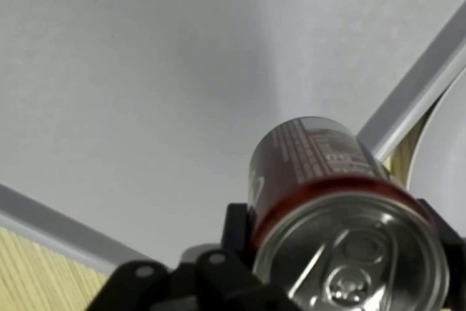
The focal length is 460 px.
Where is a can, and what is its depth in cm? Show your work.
Position in the image: (345, 243)
Endpoints: (250, 222), (431, 222)
Size in the image = 431 - 250 = 181 px
Real size: about 5.4 cm
Distance = focal length * real size / size in the image = 460 * 5.4 / 181 = 13.7 cm
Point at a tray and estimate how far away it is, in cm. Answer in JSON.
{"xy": [70, 88], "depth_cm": 28.6}
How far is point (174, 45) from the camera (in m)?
0.277
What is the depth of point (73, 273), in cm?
35.0
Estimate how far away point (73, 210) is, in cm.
32.3
